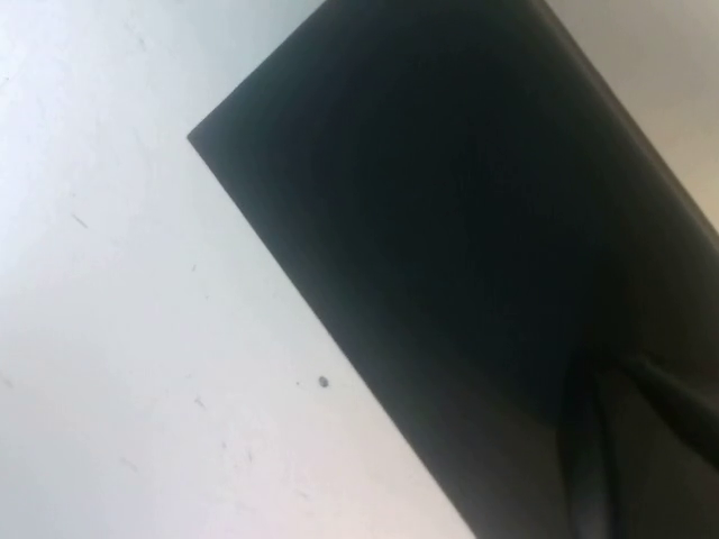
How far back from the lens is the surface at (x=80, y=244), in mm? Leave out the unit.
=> 234
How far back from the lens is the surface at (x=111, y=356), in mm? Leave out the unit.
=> 238
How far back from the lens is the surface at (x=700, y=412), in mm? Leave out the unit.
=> 97
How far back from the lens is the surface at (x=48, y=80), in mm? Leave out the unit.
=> 226
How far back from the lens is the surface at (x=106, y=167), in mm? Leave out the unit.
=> 224
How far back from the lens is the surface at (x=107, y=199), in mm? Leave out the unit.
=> 226
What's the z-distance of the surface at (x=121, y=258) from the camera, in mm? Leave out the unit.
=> 229
